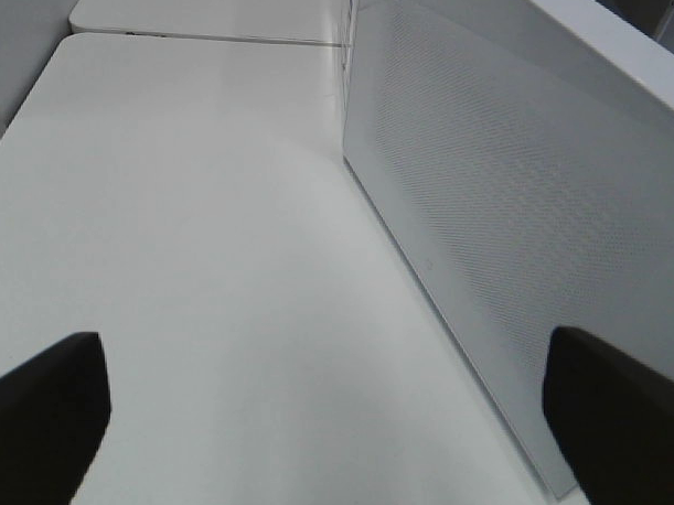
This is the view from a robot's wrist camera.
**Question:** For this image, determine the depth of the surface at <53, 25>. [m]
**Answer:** Approximately 0.642 m.

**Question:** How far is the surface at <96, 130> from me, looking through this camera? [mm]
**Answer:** Approximately 543 mm.

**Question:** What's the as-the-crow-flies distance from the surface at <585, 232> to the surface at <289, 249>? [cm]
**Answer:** Approximately 25.2 cm.

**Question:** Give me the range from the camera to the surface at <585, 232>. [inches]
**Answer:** Approximately 10.0 in.

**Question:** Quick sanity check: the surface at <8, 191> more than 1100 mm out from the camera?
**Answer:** No.

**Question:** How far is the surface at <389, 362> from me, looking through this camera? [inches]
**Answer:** Approximately 15.4 in.

